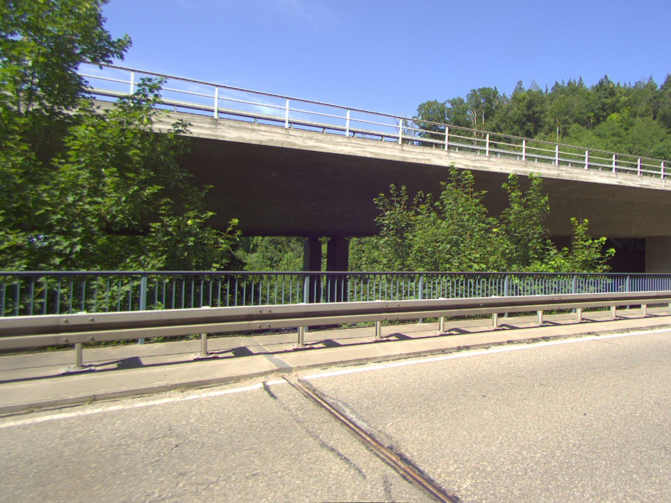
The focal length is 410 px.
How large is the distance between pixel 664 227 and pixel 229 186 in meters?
34.5

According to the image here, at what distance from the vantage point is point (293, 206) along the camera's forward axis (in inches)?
762

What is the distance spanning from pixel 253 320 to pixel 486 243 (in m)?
9.28

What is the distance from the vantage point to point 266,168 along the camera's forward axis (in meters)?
18.1

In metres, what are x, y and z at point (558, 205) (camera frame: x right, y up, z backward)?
(14.77, 2.93, -26.38)

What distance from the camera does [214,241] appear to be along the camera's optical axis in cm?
862

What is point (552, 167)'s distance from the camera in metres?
20.0

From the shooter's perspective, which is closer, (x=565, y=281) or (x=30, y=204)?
(x=30, y=204)

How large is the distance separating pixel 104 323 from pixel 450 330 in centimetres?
509

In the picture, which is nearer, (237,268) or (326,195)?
(237,268)

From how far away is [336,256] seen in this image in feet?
145

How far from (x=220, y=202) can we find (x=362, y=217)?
707cm

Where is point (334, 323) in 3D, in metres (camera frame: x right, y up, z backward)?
(0.00, -1.25, -7.44)

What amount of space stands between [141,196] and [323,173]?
1258cm

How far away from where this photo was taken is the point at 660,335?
7.40 m

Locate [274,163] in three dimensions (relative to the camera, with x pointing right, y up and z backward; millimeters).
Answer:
(-2581, 3624, -17952)

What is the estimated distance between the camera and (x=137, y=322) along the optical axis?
4.73 m

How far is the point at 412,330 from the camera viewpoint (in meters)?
6.95

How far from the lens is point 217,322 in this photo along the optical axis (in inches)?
204

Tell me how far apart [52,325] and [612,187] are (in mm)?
29071

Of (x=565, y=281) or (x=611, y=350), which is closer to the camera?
(x=611, y=350)

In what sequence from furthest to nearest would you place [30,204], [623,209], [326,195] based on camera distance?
[623,209] > [326,195] > [30,204]

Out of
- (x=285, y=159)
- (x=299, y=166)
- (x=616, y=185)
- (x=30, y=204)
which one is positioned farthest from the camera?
(x=616, y=185)
